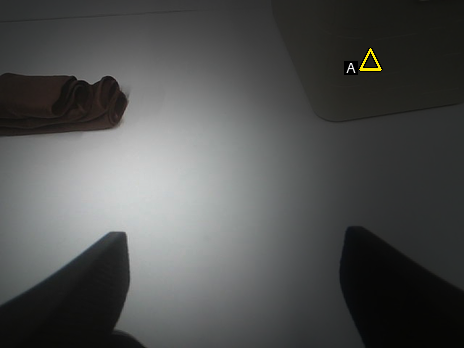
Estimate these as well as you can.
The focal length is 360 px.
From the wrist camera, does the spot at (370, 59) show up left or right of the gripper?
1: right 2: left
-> 1: right
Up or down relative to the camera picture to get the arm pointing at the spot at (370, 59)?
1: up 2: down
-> 1: up
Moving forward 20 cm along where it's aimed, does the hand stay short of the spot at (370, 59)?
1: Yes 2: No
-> 1: Yes
